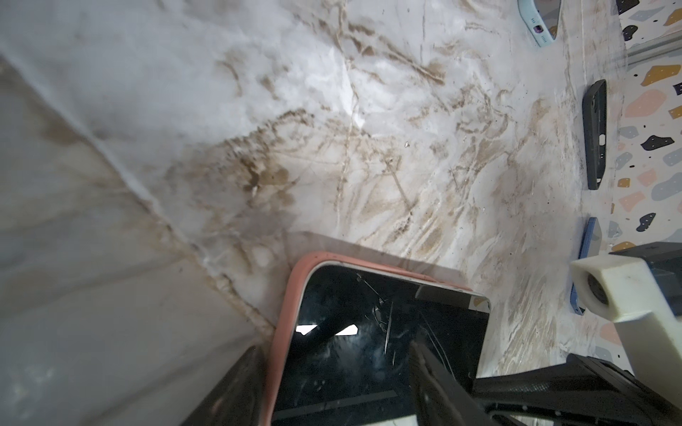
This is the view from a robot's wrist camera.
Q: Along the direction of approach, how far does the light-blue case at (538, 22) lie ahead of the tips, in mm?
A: 208
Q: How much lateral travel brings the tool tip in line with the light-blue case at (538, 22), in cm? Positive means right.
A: 18.8
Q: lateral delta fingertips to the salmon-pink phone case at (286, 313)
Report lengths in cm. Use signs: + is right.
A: -1.8
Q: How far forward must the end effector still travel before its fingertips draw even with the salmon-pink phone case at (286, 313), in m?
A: 0.008
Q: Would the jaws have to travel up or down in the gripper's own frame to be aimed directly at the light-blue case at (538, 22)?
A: up
